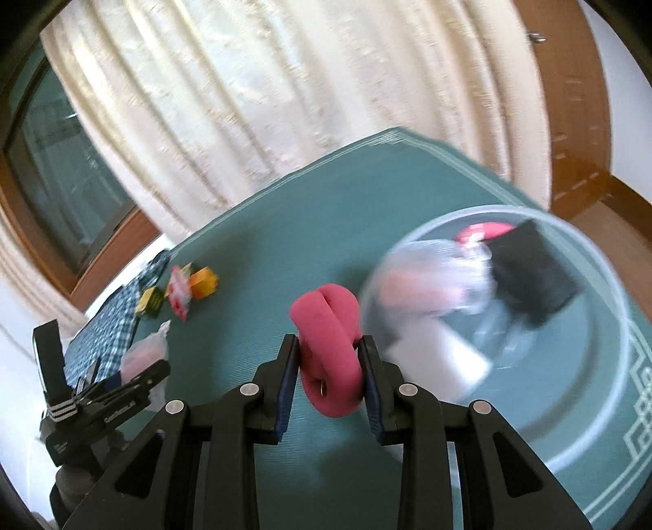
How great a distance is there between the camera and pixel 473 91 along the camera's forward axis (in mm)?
406

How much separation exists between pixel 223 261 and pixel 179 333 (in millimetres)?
157

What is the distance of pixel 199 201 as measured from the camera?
1.937 ft

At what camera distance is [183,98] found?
0.416 m

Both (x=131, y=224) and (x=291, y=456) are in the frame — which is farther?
(x=131, y=224)

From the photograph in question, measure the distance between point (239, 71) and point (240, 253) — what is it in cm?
44.6

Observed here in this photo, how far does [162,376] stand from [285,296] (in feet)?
0.556

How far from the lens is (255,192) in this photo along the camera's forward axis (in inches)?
24.39

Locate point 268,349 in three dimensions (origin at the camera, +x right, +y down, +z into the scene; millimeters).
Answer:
(-61, 77, 251)

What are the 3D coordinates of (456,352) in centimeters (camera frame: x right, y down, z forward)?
(8.4, 5.0, 14.2)

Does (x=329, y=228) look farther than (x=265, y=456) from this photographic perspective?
Yes

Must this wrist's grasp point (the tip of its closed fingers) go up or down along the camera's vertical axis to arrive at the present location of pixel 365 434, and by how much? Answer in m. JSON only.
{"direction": "down", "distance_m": 0.078}

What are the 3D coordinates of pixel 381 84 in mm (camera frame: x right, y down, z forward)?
(133, -465, 469)

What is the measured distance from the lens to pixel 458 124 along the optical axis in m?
0.478

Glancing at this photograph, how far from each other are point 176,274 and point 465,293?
0.381 meters

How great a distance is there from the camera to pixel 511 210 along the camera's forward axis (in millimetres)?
179

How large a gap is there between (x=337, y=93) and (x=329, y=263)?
0.448 m

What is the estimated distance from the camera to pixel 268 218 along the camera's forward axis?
0.471m

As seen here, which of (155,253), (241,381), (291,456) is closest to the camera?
(291,456)

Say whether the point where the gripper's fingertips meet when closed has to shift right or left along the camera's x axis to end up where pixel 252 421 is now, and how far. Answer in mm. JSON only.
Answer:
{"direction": "left", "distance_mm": 24}

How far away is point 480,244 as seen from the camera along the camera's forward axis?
0.517 ft

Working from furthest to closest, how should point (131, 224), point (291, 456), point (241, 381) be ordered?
1. point (131, 224)
2. point (241, 381)
3. point (291, 456)

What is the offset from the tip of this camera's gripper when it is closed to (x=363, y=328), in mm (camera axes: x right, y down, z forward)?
(26, 3, 55)

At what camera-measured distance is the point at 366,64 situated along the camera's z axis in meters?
0.433

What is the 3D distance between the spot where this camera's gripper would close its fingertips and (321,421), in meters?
0.092

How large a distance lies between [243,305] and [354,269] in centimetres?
15.7
